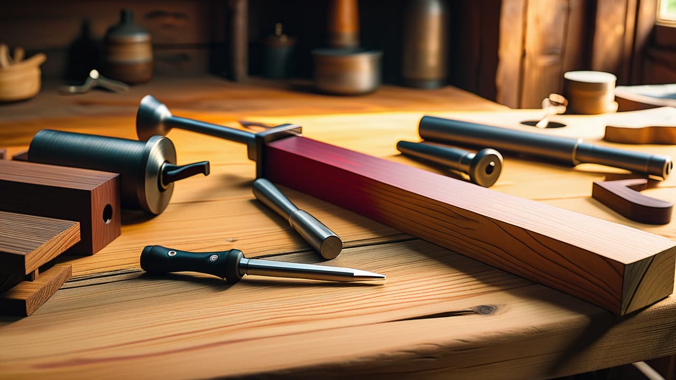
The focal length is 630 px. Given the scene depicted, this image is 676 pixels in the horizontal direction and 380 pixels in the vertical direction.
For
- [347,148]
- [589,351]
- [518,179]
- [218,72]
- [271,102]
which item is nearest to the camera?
[589,351]

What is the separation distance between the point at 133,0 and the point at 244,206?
1319mm

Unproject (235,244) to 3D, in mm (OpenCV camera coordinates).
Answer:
(-114, 61, 703)

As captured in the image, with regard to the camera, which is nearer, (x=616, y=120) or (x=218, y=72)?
(x=616, y=120)

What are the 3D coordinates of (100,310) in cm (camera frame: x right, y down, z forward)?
(-21, 11, 56)

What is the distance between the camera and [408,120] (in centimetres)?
136

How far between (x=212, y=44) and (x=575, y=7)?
3.56 feet

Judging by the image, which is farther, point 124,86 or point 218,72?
point 218,72

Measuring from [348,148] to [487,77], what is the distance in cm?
79

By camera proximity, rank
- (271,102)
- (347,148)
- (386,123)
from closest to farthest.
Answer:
(347,148) → (386,123) → (271,102)

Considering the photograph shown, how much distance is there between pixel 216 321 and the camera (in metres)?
0.54

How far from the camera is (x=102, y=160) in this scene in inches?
29.3

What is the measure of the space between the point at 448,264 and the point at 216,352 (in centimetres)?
27

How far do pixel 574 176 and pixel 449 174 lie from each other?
188 mm

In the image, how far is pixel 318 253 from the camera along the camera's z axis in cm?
67

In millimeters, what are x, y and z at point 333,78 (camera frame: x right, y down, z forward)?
(-12, -290, 1651)

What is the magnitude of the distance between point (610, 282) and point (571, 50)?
53.1 inches

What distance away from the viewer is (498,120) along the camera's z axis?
1308 millimetres

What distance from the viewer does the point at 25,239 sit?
55 centimetres

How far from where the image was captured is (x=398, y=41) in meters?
2.04

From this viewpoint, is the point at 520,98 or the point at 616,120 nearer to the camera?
the point at 616,120

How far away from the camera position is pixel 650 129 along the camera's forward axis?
3.59 ft

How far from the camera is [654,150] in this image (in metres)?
1.07
